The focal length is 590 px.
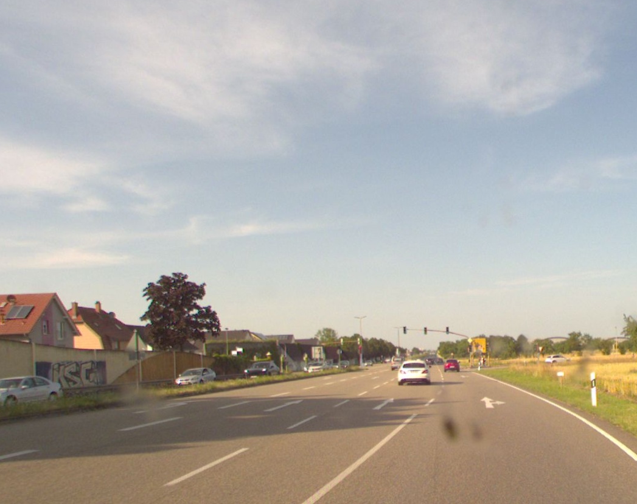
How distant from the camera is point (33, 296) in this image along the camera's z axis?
77.3m

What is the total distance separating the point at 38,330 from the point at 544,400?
67702 millimetres

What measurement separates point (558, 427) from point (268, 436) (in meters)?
6.08

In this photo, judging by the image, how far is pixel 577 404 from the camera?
16123 millimetres

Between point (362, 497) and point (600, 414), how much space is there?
9.74 metres

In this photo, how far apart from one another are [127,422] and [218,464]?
781 cm

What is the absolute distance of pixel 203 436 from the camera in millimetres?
12399

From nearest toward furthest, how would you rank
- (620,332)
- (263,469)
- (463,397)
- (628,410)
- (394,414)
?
1. (263,469)
2. (628,410)
3. (394,414)
4. (463,397)
5. (620,332)

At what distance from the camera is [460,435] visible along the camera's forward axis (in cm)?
1099

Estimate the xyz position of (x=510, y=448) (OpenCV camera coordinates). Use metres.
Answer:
(3.17, 3.18, 9.08)

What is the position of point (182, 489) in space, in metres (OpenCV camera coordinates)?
(-1.58, 2.82, 7.37)

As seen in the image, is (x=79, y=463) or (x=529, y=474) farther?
(x=79, y=463)

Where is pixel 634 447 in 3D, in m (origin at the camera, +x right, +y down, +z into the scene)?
(5.17, 3.10, 8.53)

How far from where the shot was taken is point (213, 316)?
69411 mm

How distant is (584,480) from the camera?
6285 mm

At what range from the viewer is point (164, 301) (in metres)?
69.3

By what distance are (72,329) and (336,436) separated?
74660 millimetres

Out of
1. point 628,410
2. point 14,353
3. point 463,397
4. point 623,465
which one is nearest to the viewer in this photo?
point 623,465

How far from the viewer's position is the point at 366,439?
1106 centimetres

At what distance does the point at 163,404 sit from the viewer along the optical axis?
75.0 ft

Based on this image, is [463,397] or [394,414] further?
[463,397]

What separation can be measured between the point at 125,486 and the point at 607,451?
22.3 ft
